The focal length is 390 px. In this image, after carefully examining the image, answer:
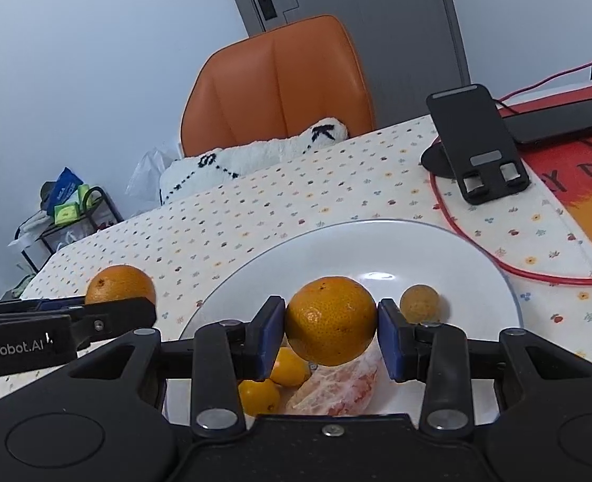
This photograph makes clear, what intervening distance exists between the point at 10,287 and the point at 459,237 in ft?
9.953

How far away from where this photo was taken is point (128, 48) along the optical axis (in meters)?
1.505

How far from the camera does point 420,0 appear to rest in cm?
138.6

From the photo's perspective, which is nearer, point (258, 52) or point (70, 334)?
point (70, 334)

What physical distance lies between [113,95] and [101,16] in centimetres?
38.8

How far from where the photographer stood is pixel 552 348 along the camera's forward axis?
7.4 cm

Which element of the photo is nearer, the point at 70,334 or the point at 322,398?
the point at 70,334

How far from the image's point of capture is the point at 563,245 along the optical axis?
0.229 meters

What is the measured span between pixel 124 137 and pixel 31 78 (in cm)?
63.2

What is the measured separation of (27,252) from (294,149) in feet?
6.533

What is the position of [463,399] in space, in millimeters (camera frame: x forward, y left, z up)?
(62, -29, -29)

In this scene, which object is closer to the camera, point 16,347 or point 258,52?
point 16,347

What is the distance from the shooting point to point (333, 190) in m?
0.414

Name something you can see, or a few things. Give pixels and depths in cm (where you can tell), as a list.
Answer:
- black phone stand (480,148): 31.4 cm
- red cable (534,276)
- small brown round fruit (420,304): 21.7 cm

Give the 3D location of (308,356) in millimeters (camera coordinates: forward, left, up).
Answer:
(132, -4, -40)

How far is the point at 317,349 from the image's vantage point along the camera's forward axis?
0.421 ft

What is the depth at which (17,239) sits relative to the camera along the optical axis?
1767 millimetres

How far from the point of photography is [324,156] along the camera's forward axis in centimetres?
49.9
